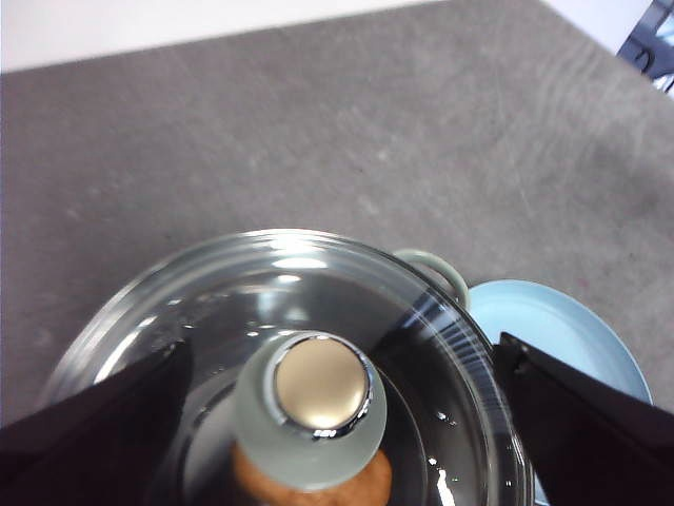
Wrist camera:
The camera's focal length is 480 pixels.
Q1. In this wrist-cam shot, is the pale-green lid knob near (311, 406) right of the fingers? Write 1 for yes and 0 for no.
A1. 0

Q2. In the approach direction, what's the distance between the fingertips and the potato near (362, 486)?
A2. 8.6 cm

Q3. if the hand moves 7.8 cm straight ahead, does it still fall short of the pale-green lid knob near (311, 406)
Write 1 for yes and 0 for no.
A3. 0

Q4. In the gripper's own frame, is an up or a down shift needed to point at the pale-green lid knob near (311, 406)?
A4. down

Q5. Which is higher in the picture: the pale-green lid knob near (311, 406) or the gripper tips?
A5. the gripper tips

